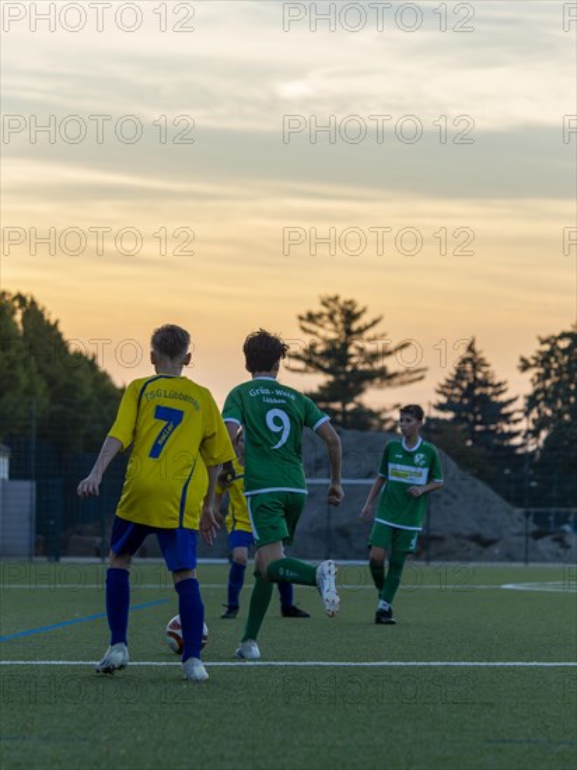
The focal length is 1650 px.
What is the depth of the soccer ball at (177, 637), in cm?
997.7
